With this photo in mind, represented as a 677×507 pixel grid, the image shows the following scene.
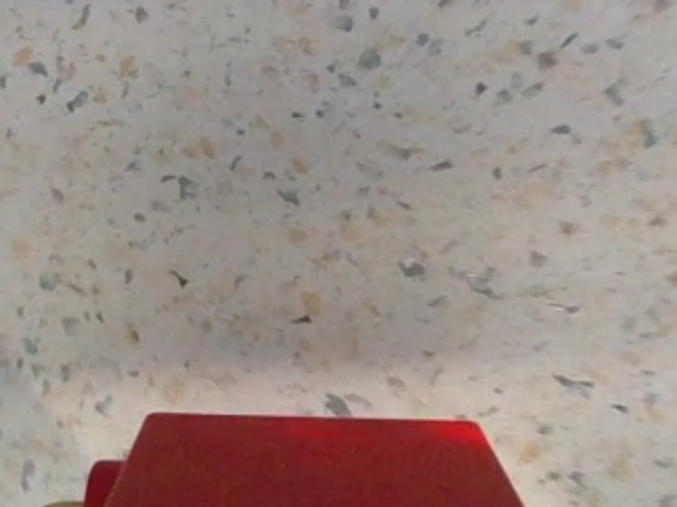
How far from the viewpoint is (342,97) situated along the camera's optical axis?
135 mm

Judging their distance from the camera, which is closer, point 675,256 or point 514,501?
point 514,501

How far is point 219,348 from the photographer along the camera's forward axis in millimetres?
137

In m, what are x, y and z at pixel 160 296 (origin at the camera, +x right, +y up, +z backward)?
(-0.030, -0.007, -0.136)

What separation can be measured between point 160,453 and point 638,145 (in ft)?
0.314

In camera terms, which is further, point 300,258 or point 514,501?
point 300,258

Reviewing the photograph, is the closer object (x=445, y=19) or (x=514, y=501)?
(x=514, y=501)

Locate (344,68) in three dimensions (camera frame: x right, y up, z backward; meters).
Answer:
(0.001, 0.030, -0.135)

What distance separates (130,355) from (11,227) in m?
0.029

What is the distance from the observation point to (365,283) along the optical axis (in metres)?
0.138

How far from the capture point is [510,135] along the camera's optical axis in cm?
13.8

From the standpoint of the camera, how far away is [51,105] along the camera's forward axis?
131mm

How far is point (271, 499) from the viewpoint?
0.077 m

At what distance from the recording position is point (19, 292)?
0.439ft

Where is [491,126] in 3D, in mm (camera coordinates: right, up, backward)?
(25, 21, -137)

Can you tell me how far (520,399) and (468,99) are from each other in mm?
51

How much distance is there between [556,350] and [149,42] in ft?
0.279

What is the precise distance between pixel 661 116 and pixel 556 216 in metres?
0.024

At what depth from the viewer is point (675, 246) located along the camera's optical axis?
0.142m

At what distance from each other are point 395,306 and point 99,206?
0.171 ft

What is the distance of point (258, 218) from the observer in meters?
0.136
